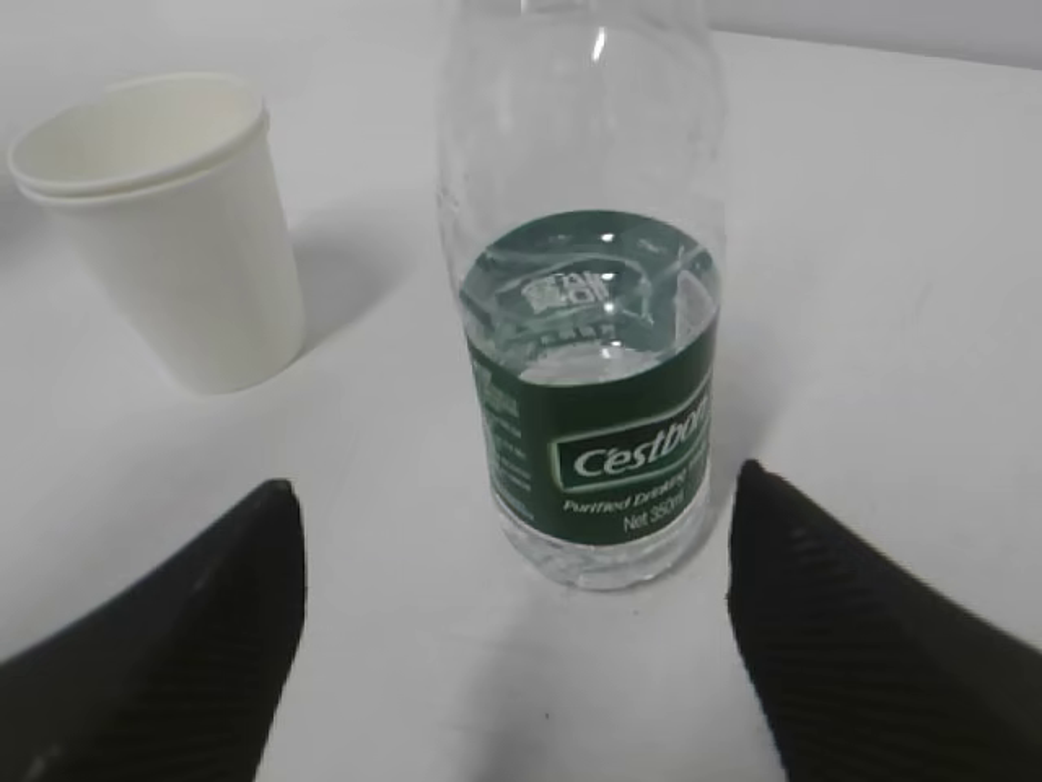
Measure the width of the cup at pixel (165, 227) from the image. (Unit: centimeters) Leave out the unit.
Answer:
6.3
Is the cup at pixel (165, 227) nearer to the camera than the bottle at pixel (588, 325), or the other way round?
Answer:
bottle
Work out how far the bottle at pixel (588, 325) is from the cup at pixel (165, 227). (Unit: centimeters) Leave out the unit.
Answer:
14.3
